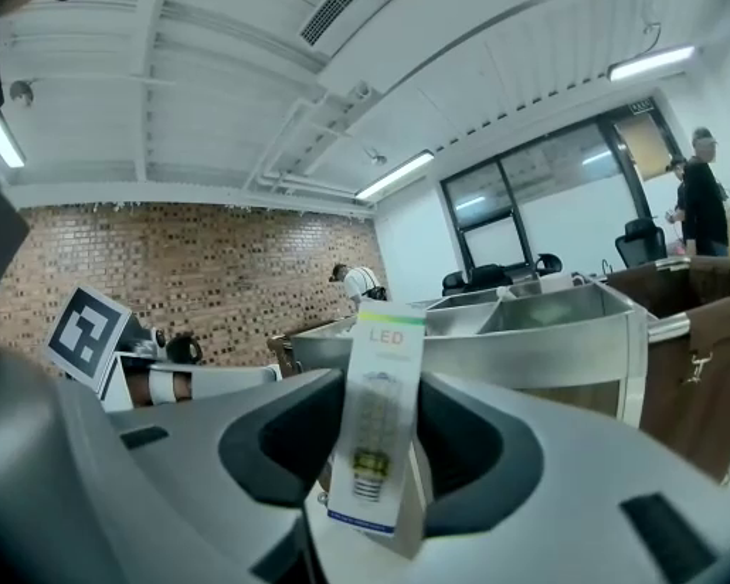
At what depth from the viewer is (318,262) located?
287.2 centimetres

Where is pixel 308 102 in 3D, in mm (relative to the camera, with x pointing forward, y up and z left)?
(1107, 1279, 415)

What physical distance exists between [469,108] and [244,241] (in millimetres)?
2937

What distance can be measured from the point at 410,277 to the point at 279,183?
2.310m

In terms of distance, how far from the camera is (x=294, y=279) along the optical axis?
2.606 meters

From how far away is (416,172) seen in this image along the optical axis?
9.136ft

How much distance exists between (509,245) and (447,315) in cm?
270.2

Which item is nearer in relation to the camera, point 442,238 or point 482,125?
point 482,125

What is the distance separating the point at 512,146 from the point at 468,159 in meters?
0.633

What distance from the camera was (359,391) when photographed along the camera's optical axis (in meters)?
0.103

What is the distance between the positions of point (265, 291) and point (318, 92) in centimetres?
206.8

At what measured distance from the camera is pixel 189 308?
176.8cm

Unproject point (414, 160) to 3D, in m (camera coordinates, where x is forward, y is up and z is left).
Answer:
(1.934, 1.369, -0.513)

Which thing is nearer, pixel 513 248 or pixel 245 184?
pixel 245 184

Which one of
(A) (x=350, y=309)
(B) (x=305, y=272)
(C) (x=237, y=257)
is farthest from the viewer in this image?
(A) (x=350, y=309)

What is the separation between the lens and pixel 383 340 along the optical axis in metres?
0.105

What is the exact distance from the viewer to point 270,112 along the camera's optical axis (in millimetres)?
1403

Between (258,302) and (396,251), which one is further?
(396,251)

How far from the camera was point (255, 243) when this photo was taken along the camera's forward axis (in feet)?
7.587

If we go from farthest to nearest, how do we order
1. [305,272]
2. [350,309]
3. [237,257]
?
[350,309]
[305,272]
[237,257]

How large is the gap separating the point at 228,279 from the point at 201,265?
314 millimetres

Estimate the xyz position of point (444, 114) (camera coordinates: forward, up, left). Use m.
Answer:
(1.724, 1.899, -0.842)

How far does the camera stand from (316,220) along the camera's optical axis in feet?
9.679
